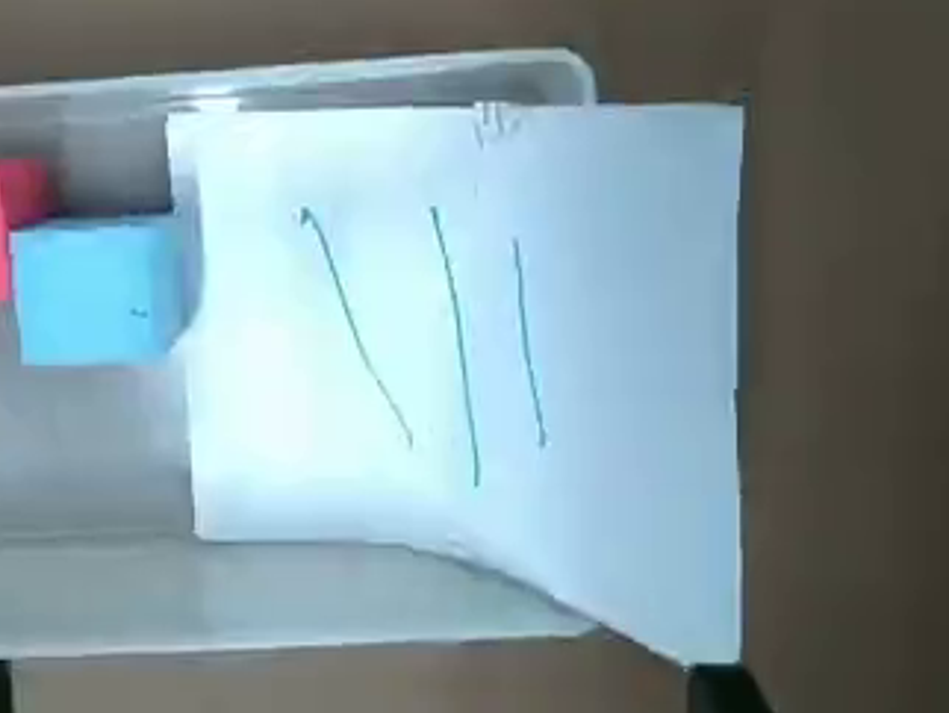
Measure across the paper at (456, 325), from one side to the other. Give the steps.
Physical size ≈ 21.0 cm
Edge pixels: (456, 110), (456, 555)
Size in the image = 555 − 110 = 445 px
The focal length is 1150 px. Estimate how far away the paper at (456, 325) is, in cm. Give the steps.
Distance = focal length × physical size ÷ size in the image = 1150 × 21.0 ÷ 445 = 54.3 cm
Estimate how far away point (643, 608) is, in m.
0.420
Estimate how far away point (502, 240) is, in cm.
49.6
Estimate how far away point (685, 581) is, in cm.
40.0
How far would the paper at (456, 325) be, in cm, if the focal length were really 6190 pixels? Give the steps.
Distance = focal length × physical size ÷ size in the image = 6190 × 21.0 ÷ 445 = 292.1 cm
